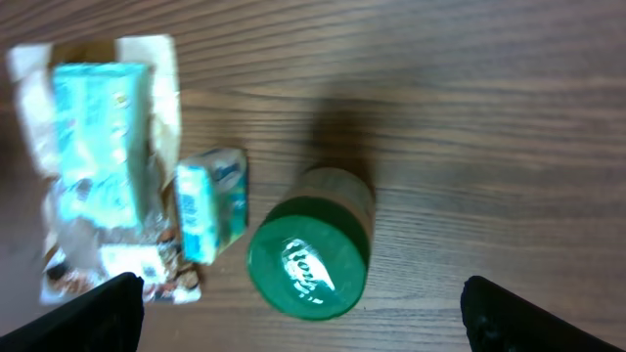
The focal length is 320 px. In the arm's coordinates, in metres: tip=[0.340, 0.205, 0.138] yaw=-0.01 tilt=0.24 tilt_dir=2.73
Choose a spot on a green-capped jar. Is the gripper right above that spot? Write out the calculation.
Green-capped jar: pixel (311, 241)
Where the gripper would land: (355, 159)
Error right in the picture ≈ -0.013 m
Error up in the picture ≈ -0.019 m
Picture right, in the arm's axes = (cos(yaw), sin(yaw)) = (cos(-0.01), sin(-0.01)) = (1.000, -0.010)
Picture up, in the arm's axes = (-sin(yaw), cos(yaw)) = (0.010, 1.000)
Move = error right × picture right + error up × picture up = -0.013 × (1.000, -0.010) + (-0.019) × (0.010, 1.000) = (-0.013, -0.019) m
Goal = tip + move = (0.340, 0.205) + (-0.013, -0.019) = (0.327, 0.186) m
Distance to move = √((-0.013)² + (-0.019)²) = 0.023 m
Lined up (within 0.02 m)? 0.023 ≥ 0.02, so no
